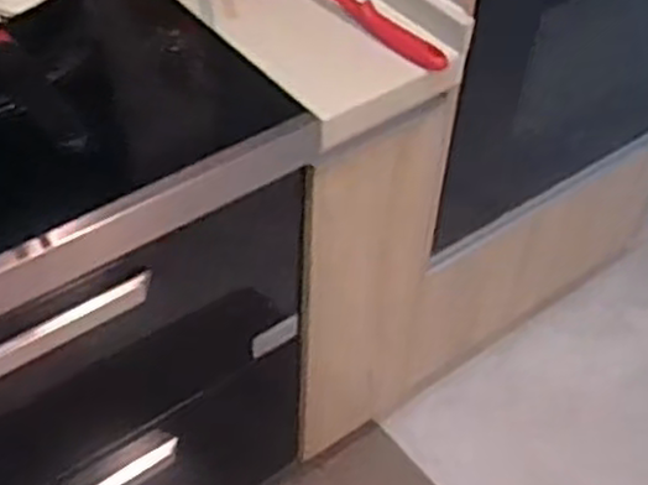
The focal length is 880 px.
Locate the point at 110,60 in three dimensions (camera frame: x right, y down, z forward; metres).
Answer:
(-0.317, -0.271, 1.308)

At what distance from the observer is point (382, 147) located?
3.353 feet

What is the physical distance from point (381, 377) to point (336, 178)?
56.7cm

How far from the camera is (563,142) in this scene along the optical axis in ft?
4.616

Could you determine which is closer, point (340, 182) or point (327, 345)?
point (340, 182)

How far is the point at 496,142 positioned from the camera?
138.3 centimetres

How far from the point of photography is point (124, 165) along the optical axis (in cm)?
135.3

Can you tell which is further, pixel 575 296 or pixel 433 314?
pixel 575 296

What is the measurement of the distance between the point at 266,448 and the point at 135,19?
27.70 inches

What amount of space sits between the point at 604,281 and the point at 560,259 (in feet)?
0.814

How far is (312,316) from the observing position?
1.155 m

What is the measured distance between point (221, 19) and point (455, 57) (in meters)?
0.276

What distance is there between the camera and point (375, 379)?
146.1 centimetres

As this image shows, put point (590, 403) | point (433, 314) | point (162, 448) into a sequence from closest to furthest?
point (162, 448), point (433, 314), point (590, 403)

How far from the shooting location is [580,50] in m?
1.299

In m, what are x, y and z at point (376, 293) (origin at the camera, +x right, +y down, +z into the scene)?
(0.075, 0.074, 1.272)

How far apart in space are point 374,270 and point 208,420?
42.9cm

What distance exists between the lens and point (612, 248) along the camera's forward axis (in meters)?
1.838

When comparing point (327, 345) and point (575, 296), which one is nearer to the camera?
point (327, 345)

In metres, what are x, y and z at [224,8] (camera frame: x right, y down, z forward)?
(-0.118, -0.277, 1.043)

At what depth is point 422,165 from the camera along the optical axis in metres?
1.104

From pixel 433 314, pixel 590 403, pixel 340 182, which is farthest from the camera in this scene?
pixel 590 403

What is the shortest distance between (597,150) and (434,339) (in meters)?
0.416
